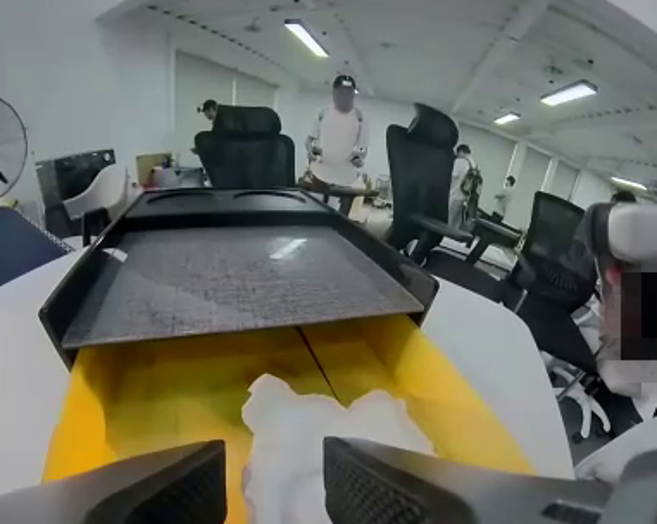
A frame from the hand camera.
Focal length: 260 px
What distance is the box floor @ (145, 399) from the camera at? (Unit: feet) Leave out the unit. 0.4
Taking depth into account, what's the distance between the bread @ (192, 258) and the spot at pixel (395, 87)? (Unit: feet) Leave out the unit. Not in frame
